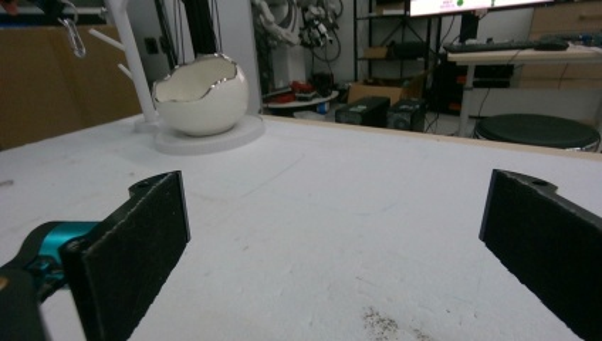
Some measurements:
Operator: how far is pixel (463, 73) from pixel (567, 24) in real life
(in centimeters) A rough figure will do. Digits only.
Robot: 75
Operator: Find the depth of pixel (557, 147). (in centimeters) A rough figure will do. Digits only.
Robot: 84
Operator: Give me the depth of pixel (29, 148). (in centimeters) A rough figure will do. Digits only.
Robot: 51
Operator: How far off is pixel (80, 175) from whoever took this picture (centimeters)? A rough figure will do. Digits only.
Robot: 38
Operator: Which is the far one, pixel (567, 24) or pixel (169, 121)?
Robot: pixel (567, 24)
